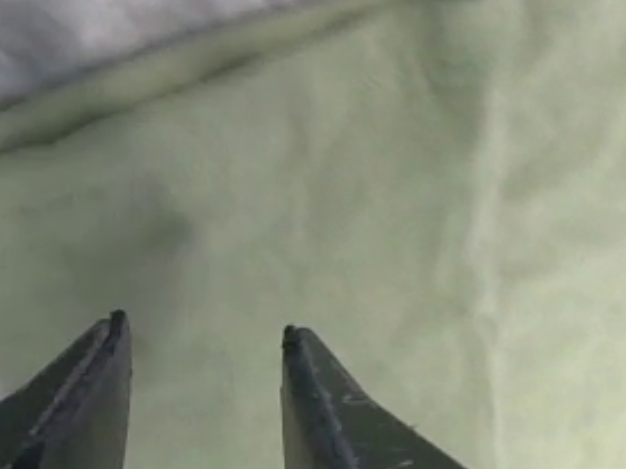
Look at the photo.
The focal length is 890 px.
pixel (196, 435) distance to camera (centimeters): 23
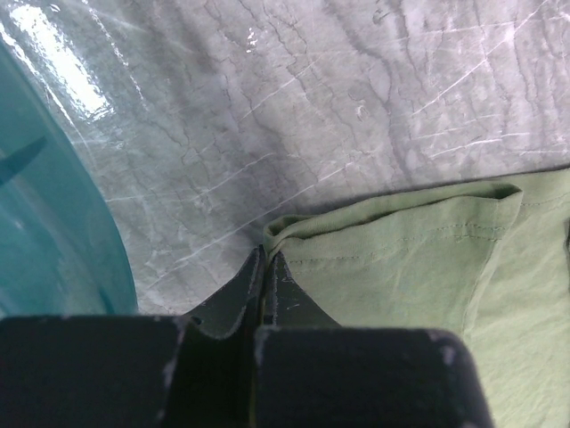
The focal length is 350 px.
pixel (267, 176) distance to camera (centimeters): 15
